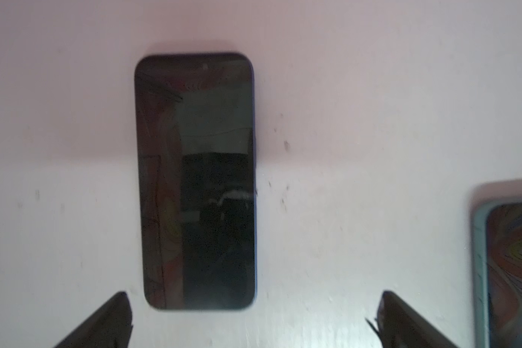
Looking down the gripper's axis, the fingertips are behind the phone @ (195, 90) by 87 millimetres.
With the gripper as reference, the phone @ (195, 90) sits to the left.
